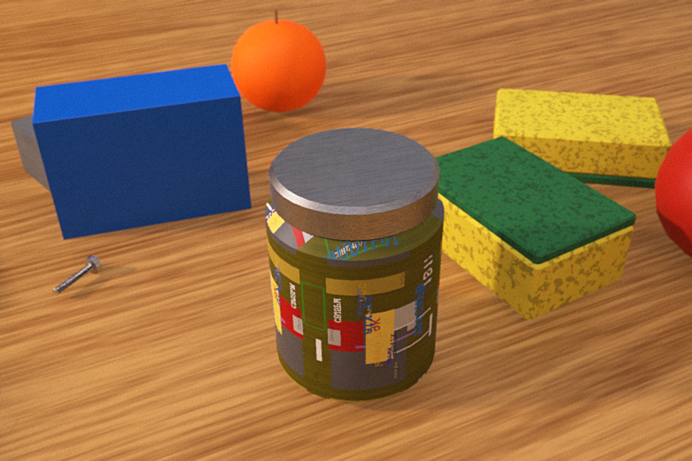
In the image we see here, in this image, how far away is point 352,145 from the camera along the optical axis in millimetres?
309

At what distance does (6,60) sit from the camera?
65.7 centimetres

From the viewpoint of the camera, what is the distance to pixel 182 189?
17.13 inches

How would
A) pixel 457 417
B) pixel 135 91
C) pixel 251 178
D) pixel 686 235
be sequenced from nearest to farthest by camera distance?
pixel 457 417 < pixel 686 235 < pixel 135 91 < pixel 251 178

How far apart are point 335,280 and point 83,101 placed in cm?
20.5

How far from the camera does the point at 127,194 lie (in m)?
0.427

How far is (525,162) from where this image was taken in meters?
0.415

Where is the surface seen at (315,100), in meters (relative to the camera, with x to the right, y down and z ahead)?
(-0.023, -0.098, 0.580)

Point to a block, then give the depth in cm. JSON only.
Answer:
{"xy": [143, 149], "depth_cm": 41.5}

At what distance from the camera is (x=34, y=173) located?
484 millimetres

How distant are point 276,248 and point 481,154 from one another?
17.0cm

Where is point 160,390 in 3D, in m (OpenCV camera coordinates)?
(-0.081, 0.070, 0.335)

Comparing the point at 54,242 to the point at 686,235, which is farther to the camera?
the point at 54,242

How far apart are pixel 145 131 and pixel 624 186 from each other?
0.285 metres

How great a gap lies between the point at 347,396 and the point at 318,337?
32mm

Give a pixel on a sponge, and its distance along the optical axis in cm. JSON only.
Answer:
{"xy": [529, 227], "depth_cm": 36.4}

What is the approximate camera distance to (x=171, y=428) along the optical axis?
0.316 metres

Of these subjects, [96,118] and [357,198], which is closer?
[357,198]

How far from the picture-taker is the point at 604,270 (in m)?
0.379
